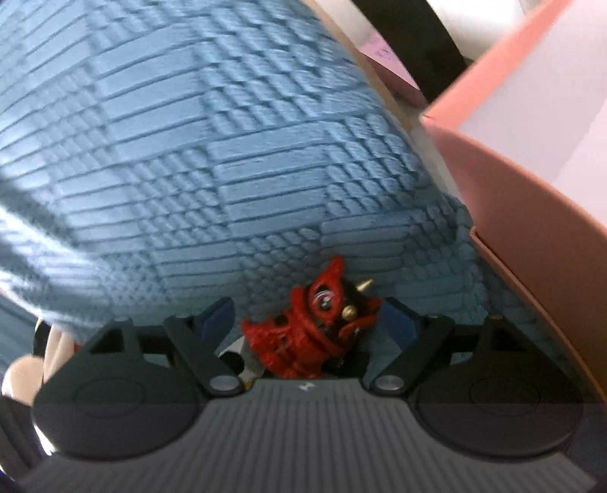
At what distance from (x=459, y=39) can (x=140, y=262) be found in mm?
952

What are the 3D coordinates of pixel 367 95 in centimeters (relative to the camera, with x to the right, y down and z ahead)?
(3.0, -7.4, 12.7)

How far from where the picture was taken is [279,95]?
124 mm

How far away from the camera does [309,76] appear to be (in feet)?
0.386

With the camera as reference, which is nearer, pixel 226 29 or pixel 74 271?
pixel 226 29

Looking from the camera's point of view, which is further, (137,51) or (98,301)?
(98,301)

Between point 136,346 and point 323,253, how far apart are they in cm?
14.5

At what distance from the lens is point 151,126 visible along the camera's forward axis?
12.5cm

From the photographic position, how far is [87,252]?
0.167 meters

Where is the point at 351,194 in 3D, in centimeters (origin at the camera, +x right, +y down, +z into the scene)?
(2.6, -2.8, 16.7)

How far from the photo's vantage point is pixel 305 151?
5.77 inches

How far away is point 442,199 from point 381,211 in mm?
45

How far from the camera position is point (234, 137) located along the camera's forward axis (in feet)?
0.451

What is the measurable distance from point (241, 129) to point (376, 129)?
0.072 metres

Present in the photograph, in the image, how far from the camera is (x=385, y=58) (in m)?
0.725

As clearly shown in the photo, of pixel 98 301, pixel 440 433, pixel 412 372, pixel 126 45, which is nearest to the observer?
pixel 440 433

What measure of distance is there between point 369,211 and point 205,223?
0.347 feet

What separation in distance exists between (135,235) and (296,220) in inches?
4.47

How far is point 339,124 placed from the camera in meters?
0.137

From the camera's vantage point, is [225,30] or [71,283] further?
[71,283]

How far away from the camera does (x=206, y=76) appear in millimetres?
112

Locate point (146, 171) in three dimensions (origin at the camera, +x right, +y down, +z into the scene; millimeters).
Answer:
(-95, -41, 141)

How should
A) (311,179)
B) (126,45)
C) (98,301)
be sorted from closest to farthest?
(126,45) < (311,179) < (98,301)
